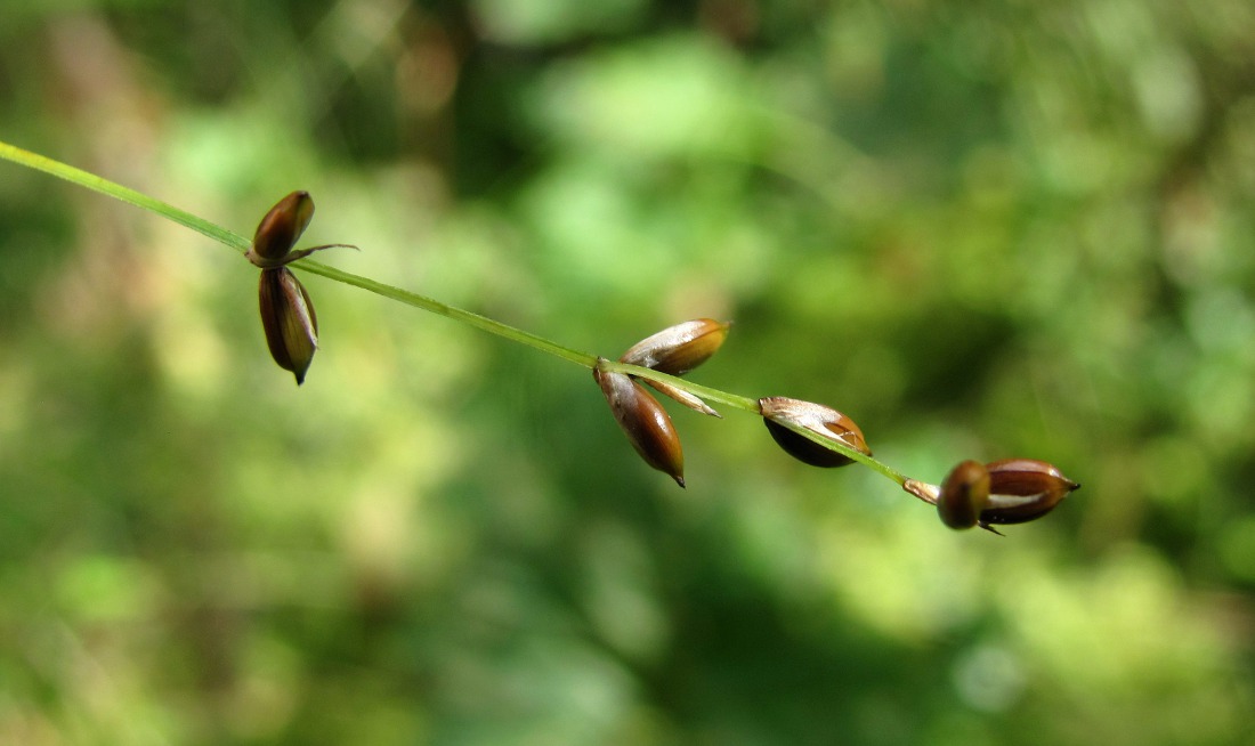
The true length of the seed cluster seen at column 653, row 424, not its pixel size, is 2cm.
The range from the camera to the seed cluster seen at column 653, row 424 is 4cm.
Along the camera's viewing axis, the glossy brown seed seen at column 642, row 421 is 4cm out.
